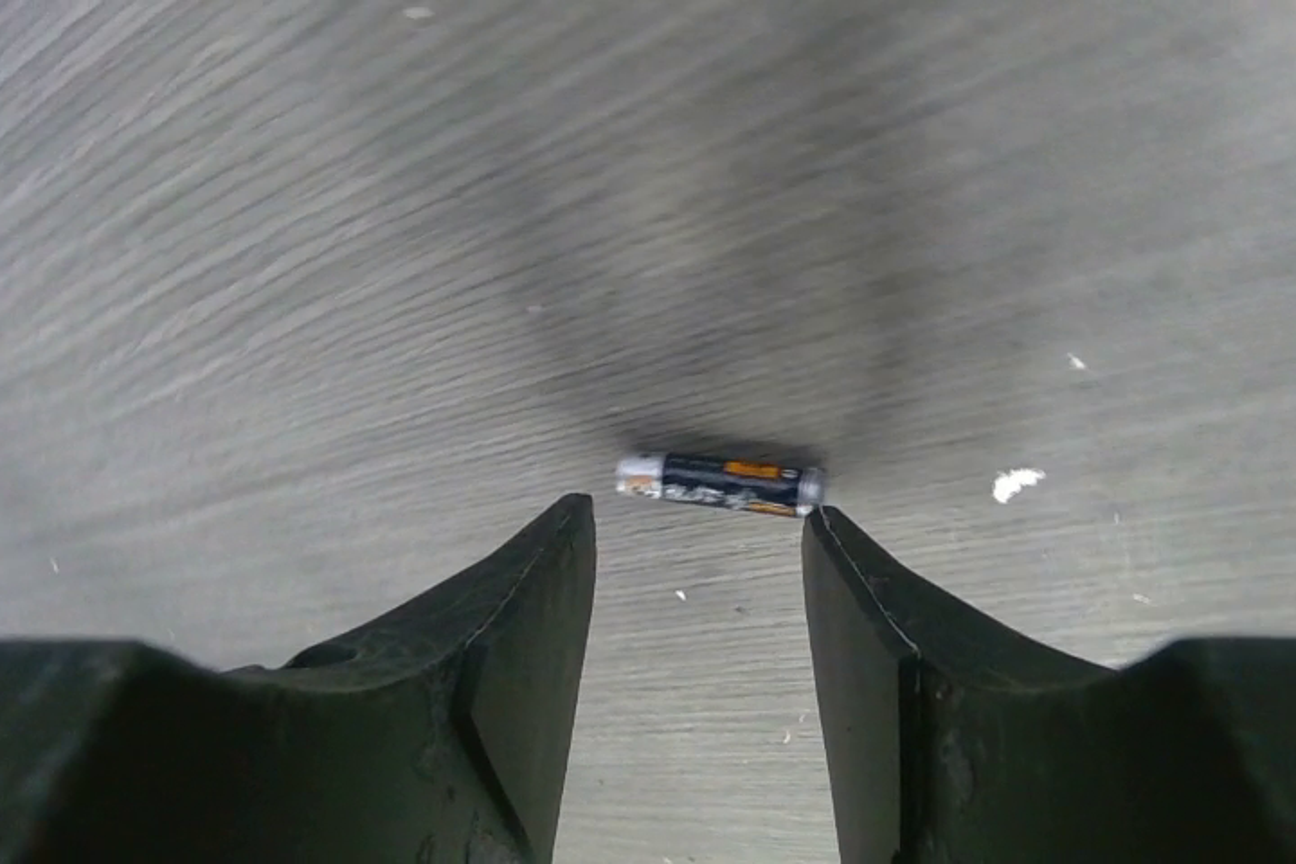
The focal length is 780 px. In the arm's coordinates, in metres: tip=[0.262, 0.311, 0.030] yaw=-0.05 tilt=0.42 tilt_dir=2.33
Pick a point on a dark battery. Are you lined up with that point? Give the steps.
Dark battery: pixel (720, 483)
Going straight down, the gripper lands at: (717, 485)
Error right in the image ≈ 0.000 m
Error up in the image ≈ 0.001 m
Image right, in the arm's axes = (cos(yaw), sin(yaw)) = (cos(-0.05), sin(-0.05)) = (0.999, -0.050)
Image up, in the arm's axes = (-sin(yaw), cos(yaw)) = (0.050, 0.999)
Move = error right × image right + error up × image up = 0.000 × (0.999, -0.050) + 0.001 × (0.050, 0.999) = (0.000, 0.001) m
New position = tip + move = (0.262, 0.311) + (0.000, 0.001) = (0.262, 0.312) m
Distance to move = √(0.000² + 0.001²) = 0.001 m
Lined up (within 0.02 m)? 0.001 < 0.02, so yes
